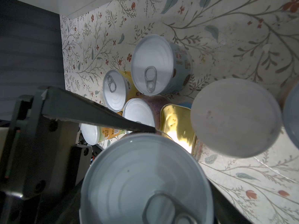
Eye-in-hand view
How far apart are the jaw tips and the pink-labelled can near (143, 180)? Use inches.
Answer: about 1.0 in
